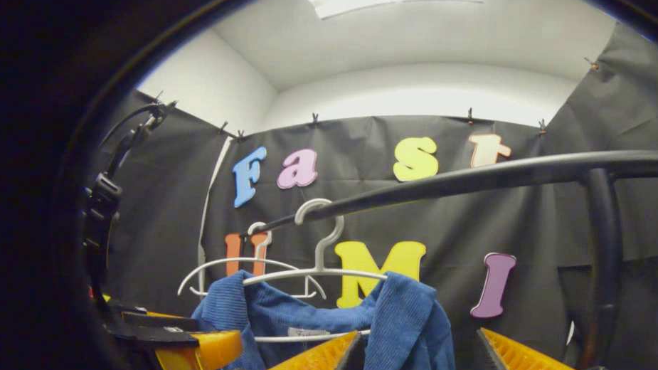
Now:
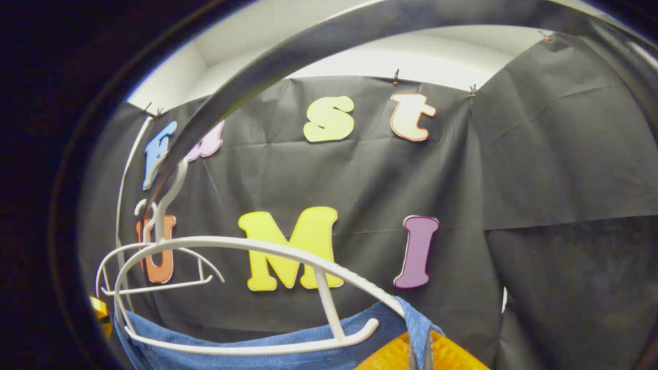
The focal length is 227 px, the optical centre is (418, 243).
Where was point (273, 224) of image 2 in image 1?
[367, 254]
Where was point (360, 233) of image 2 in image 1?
[444, 266]
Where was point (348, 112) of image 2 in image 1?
[432, 154]
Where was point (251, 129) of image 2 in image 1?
[344, 165]
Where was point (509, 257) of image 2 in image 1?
[578, 293]
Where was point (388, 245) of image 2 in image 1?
[469, 279]
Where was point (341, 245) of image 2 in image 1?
[427, 277]
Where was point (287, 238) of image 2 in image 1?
[379, 267]
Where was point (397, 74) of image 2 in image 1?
[470, 113]
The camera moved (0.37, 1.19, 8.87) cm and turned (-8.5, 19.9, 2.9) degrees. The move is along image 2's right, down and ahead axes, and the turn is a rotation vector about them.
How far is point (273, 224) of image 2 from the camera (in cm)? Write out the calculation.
Same point in image 1: (367, 254)
Lens distortion: too large to triangulate
Estimated depth ≈ 60.6 cm
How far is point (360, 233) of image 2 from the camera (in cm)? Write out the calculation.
Same point in image 1: (444, 266)
Lens distortion: small
Corrected for the turn = (444, 266) rotated by (8.5, -19.9, -2.9) degrees = (364, 233)
Shift in x = 364 - 360 = 4 px, too small to triangulate
Estimated depth ≈ 71.9 cm
